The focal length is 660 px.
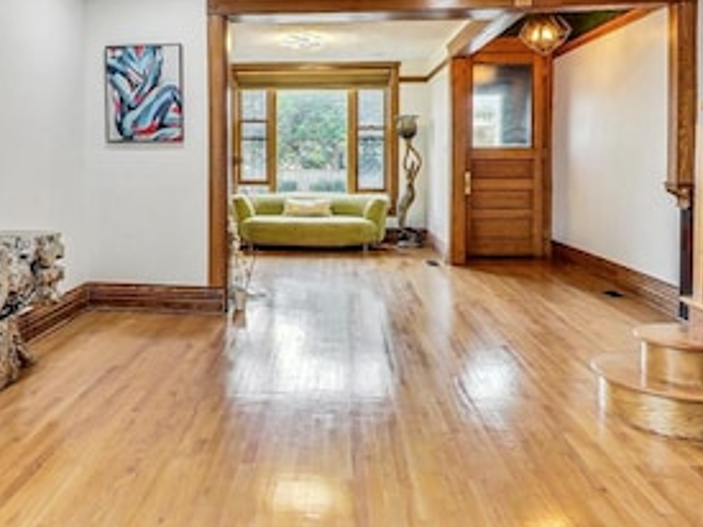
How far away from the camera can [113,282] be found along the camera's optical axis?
16.2 ft

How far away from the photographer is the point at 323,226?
8.02 m

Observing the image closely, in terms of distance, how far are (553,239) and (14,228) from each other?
562 cm

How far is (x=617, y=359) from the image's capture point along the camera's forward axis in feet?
11.3

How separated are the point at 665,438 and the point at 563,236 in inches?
179

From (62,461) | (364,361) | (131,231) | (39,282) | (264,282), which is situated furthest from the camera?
(264,282)

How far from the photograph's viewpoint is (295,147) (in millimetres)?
9227

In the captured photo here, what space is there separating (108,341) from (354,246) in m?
4.53

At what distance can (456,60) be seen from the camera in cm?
683

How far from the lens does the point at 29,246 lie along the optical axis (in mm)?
3191

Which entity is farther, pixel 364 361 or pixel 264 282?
pixel 264 282

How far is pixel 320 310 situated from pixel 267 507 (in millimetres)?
2864

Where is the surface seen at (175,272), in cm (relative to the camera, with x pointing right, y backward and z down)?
(-135, -491, 5)

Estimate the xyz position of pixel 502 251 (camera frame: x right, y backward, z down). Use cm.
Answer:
(161, -752, -19)

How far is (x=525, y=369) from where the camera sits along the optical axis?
383cm

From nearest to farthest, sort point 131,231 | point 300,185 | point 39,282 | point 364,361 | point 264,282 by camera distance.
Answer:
point 39,282, point 364,361, point 131,231, point 264,282, point 300,185

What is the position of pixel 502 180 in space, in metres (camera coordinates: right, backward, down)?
(1.62, -7.43, -0.97)

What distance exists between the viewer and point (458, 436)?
294 cm

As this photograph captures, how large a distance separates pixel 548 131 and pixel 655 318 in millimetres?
2898

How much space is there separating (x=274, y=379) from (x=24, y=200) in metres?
1.90

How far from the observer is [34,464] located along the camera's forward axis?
8.25 feet

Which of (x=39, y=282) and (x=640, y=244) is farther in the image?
(x=640, y=244)

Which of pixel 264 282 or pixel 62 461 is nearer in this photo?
pixel 62 461
